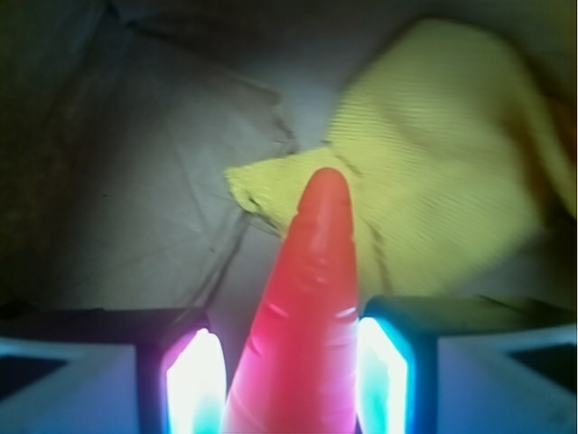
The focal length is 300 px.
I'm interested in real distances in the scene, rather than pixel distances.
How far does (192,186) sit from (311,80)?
7.5cm

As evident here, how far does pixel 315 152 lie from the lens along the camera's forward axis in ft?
0.456

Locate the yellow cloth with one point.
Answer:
(443, 164)

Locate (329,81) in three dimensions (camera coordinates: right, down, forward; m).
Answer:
(0.025, -0.063, 0.133)

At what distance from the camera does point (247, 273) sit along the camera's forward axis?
14.4 centimetres

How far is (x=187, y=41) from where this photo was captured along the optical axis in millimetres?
139

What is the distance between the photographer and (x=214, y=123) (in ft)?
0.472

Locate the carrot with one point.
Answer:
(308, 308)

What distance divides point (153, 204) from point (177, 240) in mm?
21

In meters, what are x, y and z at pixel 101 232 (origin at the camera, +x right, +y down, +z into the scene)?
(-0.087, 0.006, 0.146)

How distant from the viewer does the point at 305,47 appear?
0.132 meters

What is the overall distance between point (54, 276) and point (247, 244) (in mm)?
99

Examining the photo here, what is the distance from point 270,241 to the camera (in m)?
0.145

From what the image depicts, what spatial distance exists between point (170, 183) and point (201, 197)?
0.68 inches

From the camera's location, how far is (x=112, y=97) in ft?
0.477

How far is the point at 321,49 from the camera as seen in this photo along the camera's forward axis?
13.0 cm
